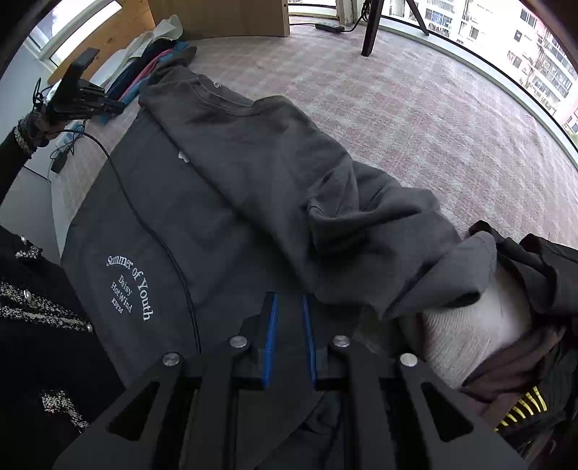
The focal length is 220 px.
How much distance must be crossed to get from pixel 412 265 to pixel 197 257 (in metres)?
0.19

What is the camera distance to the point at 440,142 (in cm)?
20.7

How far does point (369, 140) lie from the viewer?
0.22m

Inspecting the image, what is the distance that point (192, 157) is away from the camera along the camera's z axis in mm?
236

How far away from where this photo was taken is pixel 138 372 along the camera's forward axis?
0.18 metres

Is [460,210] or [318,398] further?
[460,210]

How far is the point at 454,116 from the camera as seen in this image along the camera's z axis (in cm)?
21.3

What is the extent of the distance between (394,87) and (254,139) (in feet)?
0.73

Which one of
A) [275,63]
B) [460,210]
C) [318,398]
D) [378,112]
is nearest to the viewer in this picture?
[318,398]

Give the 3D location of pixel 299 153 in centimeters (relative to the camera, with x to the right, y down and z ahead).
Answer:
(1.1, -8.1, 20.0)

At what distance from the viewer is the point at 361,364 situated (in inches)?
2.42

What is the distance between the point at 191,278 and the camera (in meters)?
0.20

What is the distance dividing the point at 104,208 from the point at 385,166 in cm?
40.1

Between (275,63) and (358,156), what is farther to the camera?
(275,63)

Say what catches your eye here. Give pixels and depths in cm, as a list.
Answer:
- dark grey T-shirt [253, 174]: 20.3 cm

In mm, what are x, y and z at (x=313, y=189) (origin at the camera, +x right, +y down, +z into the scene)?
(21, -42, 183)

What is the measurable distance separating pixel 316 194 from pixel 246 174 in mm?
74

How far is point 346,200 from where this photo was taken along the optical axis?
17.1cm
